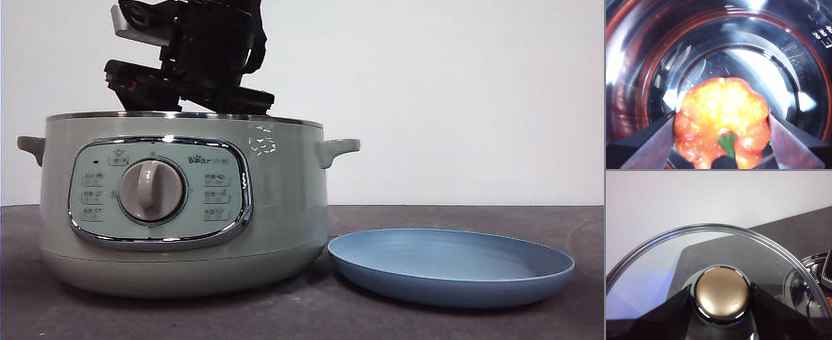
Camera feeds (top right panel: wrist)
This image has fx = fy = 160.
> How far from the surface at (608, 69) is the small squat orange-red pumpkin at (722, 116)? Use millimetres. A rough figure will do. Tell me briefly.
Estimated: 81 mm.
> Depth-wise, which is further back, the small squat orange-red pumpkin at (722, 116) or the surface at (744, 25)? Tell me briefly.
The surface at (744, 25) is deeper.
> Which of the surface at (726, 124) and the surface at (720, 17) is the camera farther from? Tell me briefly.
The surface at (720, 17).
> The surface at (608, 69) and the surface at (711, 46): which one is nearer to the camera? Tell me briefly.
The surface at (608, 69) is closer.
> How far into the scene is the surface at (784, 76), counting from the camera? Use millimetres. A rough figure will do. Tell me briefly.
186 mm.
> From where this photo was taken, how far away is the surface at (800, 5)? Use millimetres. A rough figure will do. Tell me briefly.
117 mm.
